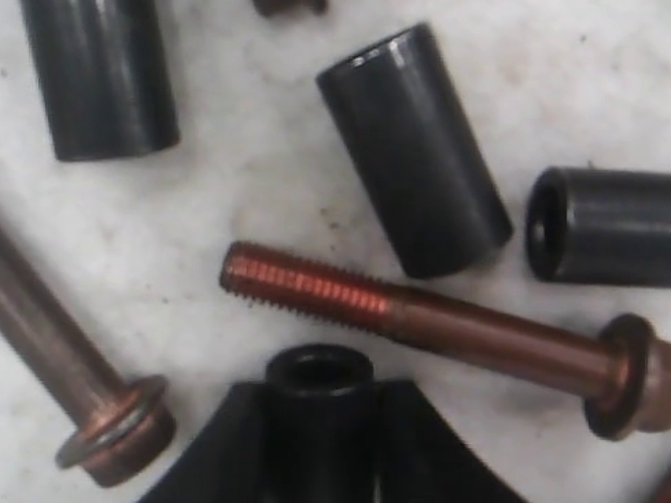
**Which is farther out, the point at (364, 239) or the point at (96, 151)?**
The point at (364, 239)

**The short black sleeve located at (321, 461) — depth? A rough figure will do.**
About 0.10 meters

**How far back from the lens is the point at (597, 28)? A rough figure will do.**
About 0.10 meters

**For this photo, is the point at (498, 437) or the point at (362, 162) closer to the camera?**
The point at (362, 162)

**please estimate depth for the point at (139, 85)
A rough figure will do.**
About 0.09 meters

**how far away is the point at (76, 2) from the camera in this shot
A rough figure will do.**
About 0.09 meters

